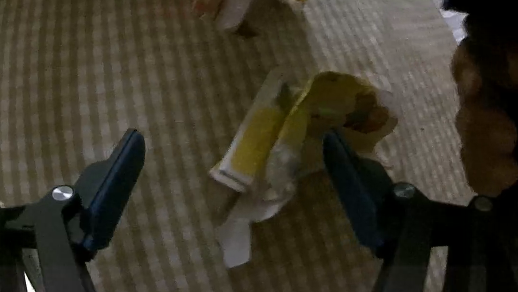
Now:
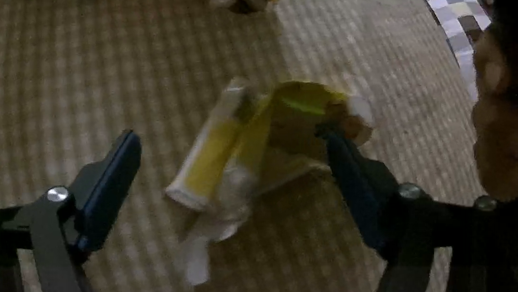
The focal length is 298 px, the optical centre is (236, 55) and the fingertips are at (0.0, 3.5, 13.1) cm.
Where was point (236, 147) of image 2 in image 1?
[279, 131]
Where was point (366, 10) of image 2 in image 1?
[386, 13]
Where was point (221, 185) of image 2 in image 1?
[268, 164]
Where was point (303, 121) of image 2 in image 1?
[335, 111]
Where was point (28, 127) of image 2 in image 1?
[63, 113]
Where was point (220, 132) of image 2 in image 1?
[262, 118]
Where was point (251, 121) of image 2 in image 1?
[291, 108]
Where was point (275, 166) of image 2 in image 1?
[310, 153]
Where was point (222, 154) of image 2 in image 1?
[265, 138]
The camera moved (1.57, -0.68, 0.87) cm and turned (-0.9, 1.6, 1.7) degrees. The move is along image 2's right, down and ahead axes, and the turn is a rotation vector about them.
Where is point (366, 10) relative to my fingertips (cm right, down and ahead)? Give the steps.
Same point in image 1: (386, 13)
Lens distortion: too large to triangulate
Depth ≈ 24.8 cm
Right of the camera ≈ 11.7 cm
Down from the camera ≈ -4.0 cm
From the fingertips = (right, down, depth) - fingertips = (11.7, -4.0, 24.8) - (0.0, 3.5, 13.1) = (11.7, -7.5, 11.7) cm
Between the fingers? no
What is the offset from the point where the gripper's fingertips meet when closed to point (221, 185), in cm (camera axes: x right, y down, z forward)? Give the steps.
Same point in image 1: (268, 164)
Lens distortion: too large to triangulate
Depth ≈ 11.9 cm
Right of the camera ≈ -0.6 cm
Down from the camera ≈ 5.6 cm
From the fingertips = (right, down, depth) - fingertips = (-0.6, 5.6, 11.9) - (0.0, 3.5, 13.1) = (-0.6, 2.1, -1.2) cm
Between the fingers? maybe
